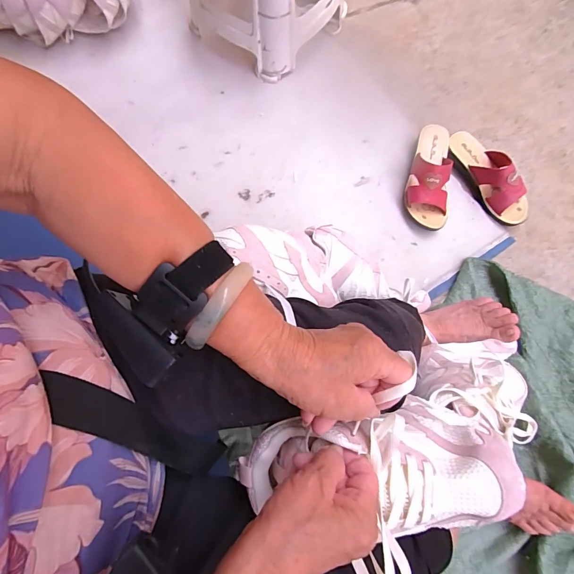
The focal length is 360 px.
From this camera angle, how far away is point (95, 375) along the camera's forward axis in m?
0.256

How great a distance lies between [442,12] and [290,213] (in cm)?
64.5

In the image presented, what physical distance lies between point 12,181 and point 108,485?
20.1cm

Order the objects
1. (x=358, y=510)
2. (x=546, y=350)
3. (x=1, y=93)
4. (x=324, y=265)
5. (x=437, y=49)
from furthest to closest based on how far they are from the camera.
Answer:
1. (x=437, y=49)
2. (x=546, y=350)
3. (x=324, y=265)
4. (x=358, y=510)
5. (x=1, y=93)

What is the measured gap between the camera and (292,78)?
0.828 meters

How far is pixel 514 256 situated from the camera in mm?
741

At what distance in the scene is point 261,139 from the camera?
795mm

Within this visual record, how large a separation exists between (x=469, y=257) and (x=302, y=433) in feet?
1.916

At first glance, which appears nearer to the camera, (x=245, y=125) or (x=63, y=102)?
(x=63, y=102)

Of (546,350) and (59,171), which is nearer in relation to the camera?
(59,171)

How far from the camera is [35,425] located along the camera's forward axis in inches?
7.82

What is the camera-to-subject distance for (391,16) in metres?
0.871

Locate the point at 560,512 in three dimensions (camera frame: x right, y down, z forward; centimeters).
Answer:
(42.1, 34.7, 55.0)

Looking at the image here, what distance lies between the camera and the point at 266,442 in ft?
1.019

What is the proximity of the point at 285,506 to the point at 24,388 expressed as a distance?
16.3 centimetres

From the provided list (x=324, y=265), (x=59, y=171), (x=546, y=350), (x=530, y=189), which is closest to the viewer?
(x=59, y=171)

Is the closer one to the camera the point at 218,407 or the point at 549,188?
the point at 218,407

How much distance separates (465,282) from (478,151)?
0.284m

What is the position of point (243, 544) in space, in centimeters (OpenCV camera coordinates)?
(-2.5, 15.1, 20.9)

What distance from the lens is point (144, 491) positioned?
0.903ft

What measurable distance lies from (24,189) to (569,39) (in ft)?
3.877

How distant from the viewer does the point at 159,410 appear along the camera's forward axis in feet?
0.986

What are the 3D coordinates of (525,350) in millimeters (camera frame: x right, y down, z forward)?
(447, 119, 671)
